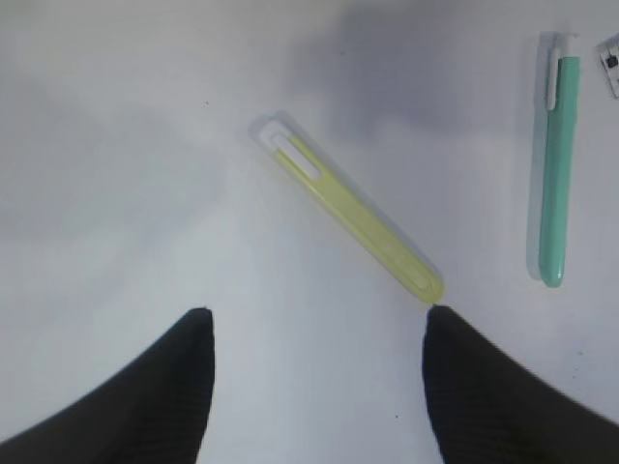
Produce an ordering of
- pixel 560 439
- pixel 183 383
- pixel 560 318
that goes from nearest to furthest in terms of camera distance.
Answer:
1. pixel 560 439
2. pixel 183 383
3. pixel 560 318

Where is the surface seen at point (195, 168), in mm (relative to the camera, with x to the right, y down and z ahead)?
(-59, -25, 247)

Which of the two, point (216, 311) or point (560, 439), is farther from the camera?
point (216, 311)

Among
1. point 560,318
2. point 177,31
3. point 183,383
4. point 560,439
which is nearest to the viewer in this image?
point 560,439

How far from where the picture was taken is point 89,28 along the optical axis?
0.779ft

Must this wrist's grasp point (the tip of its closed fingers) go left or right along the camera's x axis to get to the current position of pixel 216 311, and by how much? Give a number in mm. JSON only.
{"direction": "left", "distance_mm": 53}

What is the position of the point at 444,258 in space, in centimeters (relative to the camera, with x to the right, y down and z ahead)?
(7.2, 2.3, 25.6)

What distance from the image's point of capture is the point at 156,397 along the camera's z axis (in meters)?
0.082

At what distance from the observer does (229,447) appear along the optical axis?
266 mm

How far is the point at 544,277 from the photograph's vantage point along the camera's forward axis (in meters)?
0.255

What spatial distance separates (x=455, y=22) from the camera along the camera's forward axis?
0.242 meters

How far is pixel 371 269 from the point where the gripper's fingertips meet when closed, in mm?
139

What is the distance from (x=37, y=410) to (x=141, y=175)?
0.462 ft

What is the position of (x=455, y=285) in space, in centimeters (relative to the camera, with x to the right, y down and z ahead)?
(7.8, 3.7, 25.8)

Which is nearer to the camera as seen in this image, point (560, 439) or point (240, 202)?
point (560, 439)

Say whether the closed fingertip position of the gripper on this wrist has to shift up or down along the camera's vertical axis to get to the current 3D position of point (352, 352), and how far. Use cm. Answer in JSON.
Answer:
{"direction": "down", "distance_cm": 4.3}

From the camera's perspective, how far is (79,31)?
0.779 ft

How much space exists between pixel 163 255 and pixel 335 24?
5.82 inches

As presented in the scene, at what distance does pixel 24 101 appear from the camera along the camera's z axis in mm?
241

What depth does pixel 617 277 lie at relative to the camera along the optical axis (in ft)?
0.853

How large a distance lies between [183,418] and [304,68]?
0.615 feet

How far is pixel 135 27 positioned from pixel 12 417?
217mm

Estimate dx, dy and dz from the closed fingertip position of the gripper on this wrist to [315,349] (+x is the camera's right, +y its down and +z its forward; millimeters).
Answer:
(1, 41, 140)

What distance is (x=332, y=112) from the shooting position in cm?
24.5

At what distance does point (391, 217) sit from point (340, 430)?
12.2cm

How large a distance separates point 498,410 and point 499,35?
0.710ft
